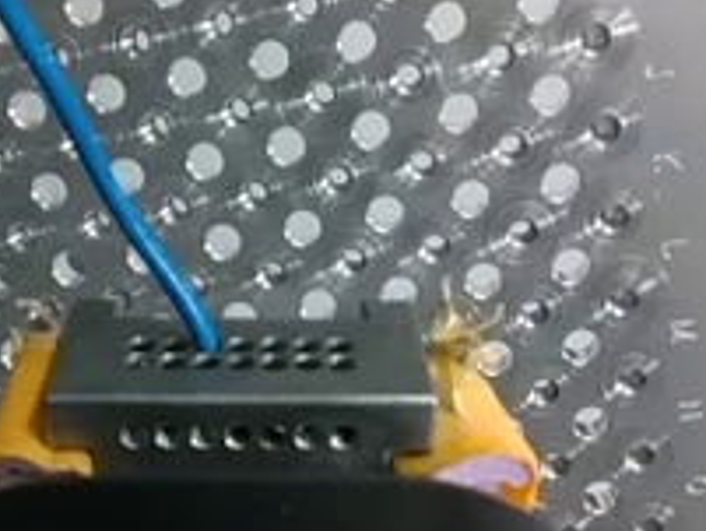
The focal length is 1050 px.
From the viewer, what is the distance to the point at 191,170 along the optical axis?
0.25 m

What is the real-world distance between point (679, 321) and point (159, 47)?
0.449 feet

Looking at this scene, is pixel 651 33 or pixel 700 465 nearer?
pixel 651 33

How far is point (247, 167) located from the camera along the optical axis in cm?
25.0

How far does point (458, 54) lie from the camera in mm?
242

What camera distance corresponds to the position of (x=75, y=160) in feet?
0.83

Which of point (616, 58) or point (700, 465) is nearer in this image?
point (616, 58)

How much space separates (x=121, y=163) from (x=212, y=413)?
0.14 metres

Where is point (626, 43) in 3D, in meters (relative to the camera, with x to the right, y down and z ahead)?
(0.059, -0.048, 0.240)

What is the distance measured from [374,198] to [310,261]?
0.071 ft

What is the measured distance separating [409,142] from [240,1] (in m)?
0.05

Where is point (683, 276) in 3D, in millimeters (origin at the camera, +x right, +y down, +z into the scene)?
(75, 3, 253)

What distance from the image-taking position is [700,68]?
0.789 feet

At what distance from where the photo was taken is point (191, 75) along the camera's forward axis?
0.24 meters

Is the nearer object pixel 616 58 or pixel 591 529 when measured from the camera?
pixel 616 58

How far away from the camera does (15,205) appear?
0.836ft

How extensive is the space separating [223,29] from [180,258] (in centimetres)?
5.6

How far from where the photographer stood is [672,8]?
9.35 inches

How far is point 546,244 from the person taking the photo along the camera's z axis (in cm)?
25.2

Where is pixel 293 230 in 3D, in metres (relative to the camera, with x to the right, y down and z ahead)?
(-0.014, -0.008, 0.254)
